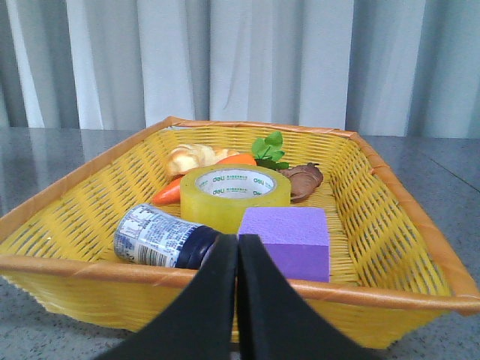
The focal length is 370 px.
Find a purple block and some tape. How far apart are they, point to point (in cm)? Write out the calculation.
Purple block: at (294, 232), depth ≈ 24.0 cm
Tape: at (220, 187), depth ≈ 38.4 cm
Offset across the image ≈ 6.2 cm
Depth offset = 38.4 − 24.0 = 14.4 cm
Straight-line distance = √(offset across the image² + depth offset²) = √(6.2² + 14.4²) = 15.7 cm
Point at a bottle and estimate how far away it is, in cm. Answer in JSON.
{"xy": [152, 236], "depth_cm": 27.7}
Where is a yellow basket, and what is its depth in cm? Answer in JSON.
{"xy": [397, 271], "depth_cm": 24.8}
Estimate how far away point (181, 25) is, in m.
0.67
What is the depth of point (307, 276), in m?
0.23
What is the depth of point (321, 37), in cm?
65.8
